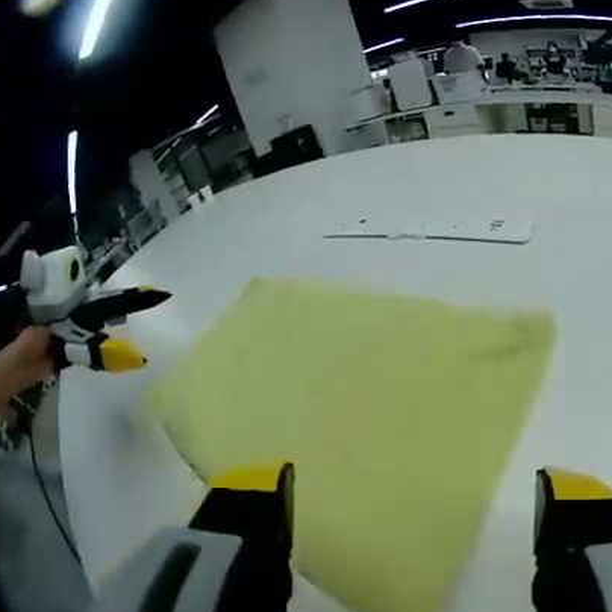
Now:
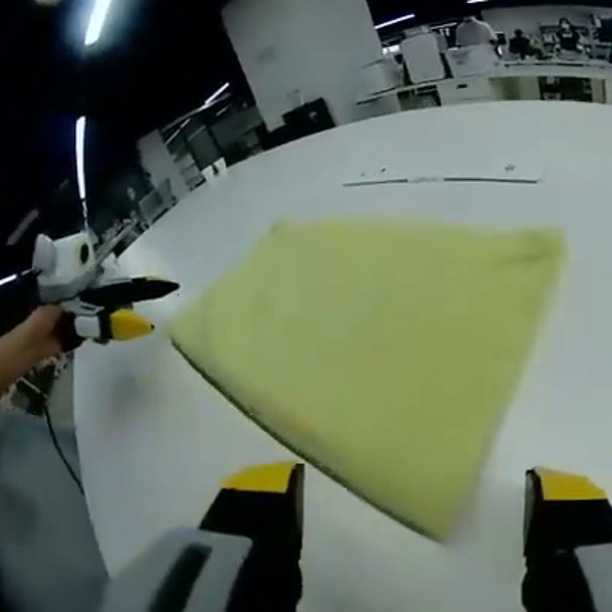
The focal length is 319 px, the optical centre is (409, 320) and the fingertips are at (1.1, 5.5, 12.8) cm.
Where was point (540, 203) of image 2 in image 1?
[528, 272]
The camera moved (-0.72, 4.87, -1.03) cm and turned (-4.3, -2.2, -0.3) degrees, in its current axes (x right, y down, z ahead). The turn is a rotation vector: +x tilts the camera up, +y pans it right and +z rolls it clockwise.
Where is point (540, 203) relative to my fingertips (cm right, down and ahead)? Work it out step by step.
Match in image 1: (528, 272)
Lens distortion: too large to triangulate
Estimated depth ≈ 28.3 cm
Right of the camera ≈ 12.9 cm
Down from the camera ≈ -11.6 cm
From the fingertips = (right, down, depth) - fingertips = (12.9, -11.6, 28.3) - (1.1, 5.5, 12.8) = (11.8, -17.1, 15.5) cm
Between the fingers? no
